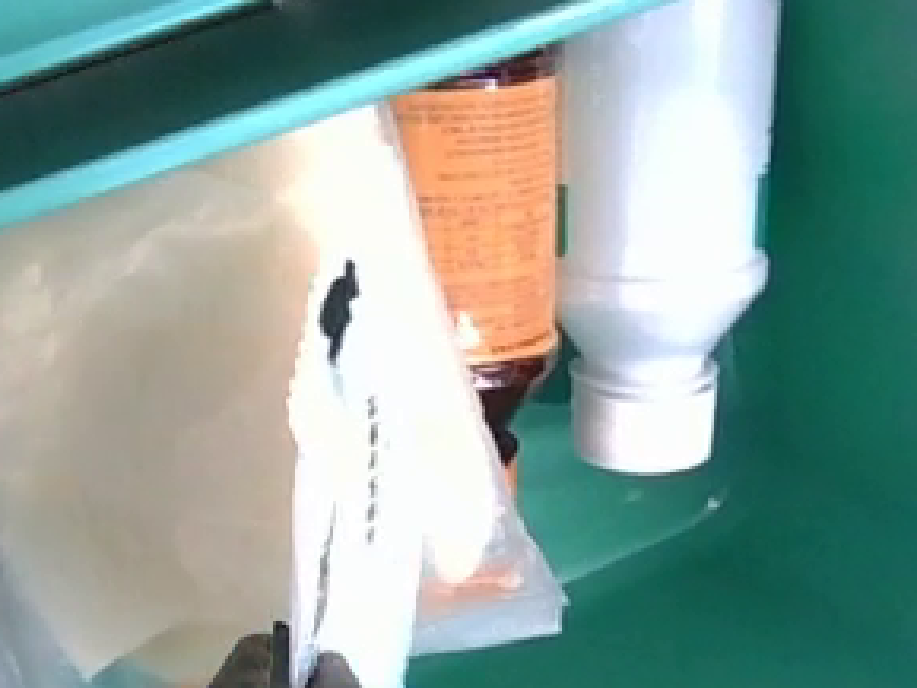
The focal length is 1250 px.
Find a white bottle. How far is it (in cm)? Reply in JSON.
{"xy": [667, 90], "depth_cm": 21.4}
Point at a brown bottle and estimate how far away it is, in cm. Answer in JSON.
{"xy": [477, 134], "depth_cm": 20.4}
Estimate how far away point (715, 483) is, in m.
0.304
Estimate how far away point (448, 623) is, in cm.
20.0
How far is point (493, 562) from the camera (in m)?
0.194
